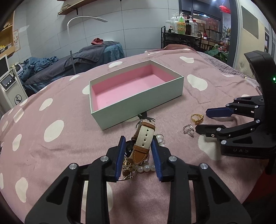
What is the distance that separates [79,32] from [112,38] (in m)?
0.56

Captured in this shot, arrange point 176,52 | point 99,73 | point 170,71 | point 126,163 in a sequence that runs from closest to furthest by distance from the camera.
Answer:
1. point 126,163
2. point 170,71
3. point 99,73
4. point 176,52

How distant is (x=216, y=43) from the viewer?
9.307ft

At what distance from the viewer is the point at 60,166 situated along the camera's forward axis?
0.429 feet

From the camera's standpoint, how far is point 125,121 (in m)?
0.21

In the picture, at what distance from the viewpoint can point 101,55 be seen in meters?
0.77

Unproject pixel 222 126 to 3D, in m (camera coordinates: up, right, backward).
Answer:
(-0.021, 0.117, -0.112)

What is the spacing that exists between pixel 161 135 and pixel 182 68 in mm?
270

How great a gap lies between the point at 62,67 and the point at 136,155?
3.561 feet

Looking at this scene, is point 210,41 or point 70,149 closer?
point 70,149

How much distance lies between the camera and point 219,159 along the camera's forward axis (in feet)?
0.36

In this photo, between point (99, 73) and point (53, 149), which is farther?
point (99, 73)

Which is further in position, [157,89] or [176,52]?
[176,52]

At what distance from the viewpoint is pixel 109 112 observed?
0.593 feet

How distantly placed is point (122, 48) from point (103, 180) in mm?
1263

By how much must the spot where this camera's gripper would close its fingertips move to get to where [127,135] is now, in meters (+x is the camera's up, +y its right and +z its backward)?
(-0.008, -0.019, -0.052)

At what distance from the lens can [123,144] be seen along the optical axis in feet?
0.34

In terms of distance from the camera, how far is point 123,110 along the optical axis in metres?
0.19

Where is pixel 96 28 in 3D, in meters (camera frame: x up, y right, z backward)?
(1.157, -0.576, -1.067)

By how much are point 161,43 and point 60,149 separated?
4.734ft

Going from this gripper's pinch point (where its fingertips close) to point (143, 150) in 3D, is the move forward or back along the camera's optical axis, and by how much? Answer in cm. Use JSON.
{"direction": "back", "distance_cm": 2.3}

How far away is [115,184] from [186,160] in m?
0.10

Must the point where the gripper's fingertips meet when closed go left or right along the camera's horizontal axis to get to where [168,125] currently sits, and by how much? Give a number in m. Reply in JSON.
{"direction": "right", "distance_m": 0.054}

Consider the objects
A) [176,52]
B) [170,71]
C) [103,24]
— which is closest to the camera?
[170,71]

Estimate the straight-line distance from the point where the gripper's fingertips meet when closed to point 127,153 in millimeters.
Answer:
28

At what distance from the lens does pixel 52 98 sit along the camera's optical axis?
1.018 ft

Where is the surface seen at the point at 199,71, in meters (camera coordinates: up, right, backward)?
(0.136, 0.211, -0.302)
